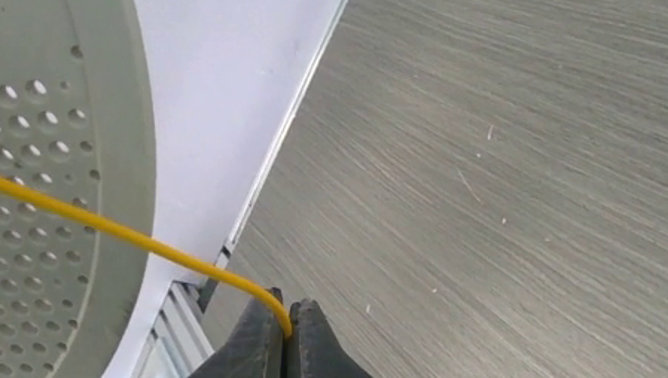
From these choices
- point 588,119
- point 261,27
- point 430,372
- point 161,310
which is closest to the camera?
point 588,119

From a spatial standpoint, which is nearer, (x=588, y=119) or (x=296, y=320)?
(x=296, y=320)

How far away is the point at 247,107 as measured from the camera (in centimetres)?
73.8

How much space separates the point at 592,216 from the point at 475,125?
0.120 m

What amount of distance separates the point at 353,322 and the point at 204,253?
12.67 inches

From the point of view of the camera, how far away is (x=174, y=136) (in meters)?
0.709

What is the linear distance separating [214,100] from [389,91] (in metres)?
0.232

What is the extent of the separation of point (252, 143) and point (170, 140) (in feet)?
0.323

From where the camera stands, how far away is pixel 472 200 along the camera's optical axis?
46.5cm

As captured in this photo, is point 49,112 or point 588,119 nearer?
point 49,112

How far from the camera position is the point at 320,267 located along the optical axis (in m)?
0.580

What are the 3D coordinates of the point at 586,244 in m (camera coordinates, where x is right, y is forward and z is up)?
(0.150, 0.389, -0.034)

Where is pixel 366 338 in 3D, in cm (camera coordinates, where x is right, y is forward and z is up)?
(2.6, 51.2, -12.0)

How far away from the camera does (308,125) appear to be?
2.129 feet

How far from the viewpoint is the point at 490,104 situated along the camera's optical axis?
47.5 centimetres

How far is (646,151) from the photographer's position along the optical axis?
0.377 m

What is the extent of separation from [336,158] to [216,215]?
0.237m

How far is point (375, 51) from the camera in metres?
0.593

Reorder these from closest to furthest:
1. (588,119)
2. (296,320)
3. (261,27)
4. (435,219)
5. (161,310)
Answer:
(296,320) < (588,119) < (435,219) < (261,27) < (161,310)

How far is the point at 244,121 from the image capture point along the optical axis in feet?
2.431

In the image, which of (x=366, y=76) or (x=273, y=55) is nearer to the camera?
(x=366, y=76)

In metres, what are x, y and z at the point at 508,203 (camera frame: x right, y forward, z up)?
(0.117, 0.441, -0.010)

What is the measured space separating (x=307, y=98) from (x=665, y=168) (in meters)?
0.370
